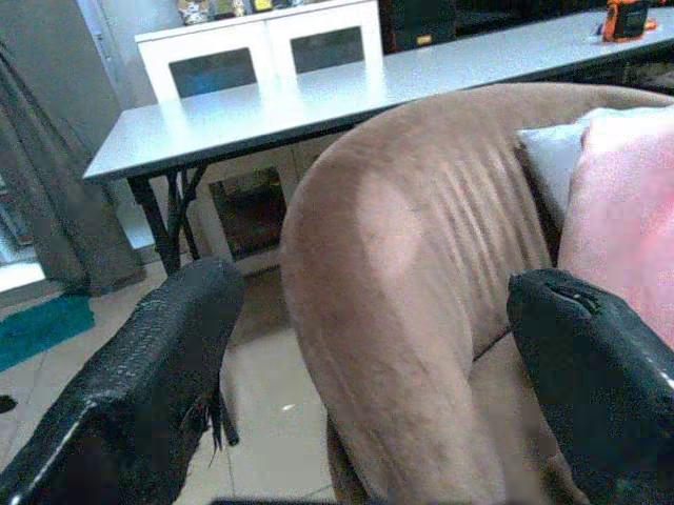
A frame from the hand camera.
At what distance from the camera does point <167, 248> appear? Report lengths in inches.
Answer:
30.3 inches
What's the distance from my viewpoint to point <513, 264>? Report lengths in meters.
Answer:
0.654 meters
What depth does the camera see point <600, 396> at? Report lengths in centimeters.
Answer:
7.0 centimeters
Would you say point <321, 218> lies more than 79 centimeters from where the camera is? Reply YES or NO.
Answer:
NO
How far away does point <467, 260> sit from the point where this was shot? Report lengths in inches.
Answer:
23.6 inches
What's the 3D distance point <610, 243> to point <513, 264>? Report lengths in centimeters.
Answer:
13.6 centimeters
